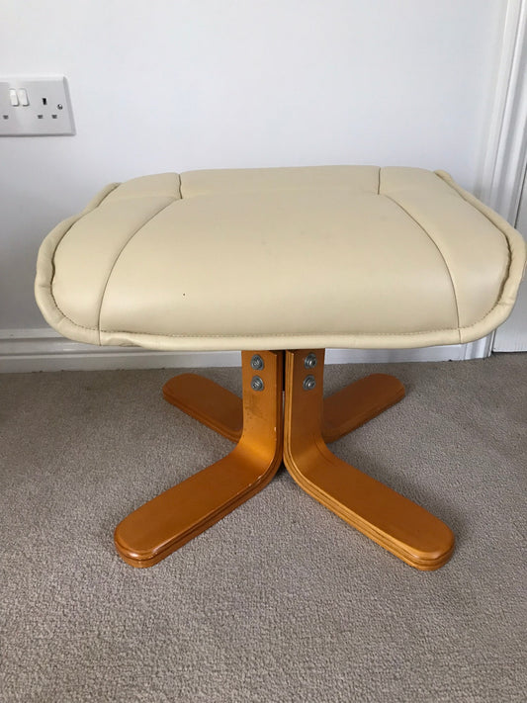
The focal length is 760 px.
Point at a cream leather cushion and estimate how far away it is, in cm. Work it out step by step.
Position in the image: (281, 261)
Edge pixels: (40, 265), (522, 257)
Size in the image = √((522 - 40)² + (265 - 257)²) = 482 px
Actual size ≈ 53.0 cm
Distance = focal length · actual size / size in the image = 760 · 53.0 / 482 = 83.6 cm
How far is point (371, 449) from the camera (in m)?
1.20
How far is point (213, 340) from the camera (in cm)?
84.0
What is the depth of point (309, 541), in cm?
102.7
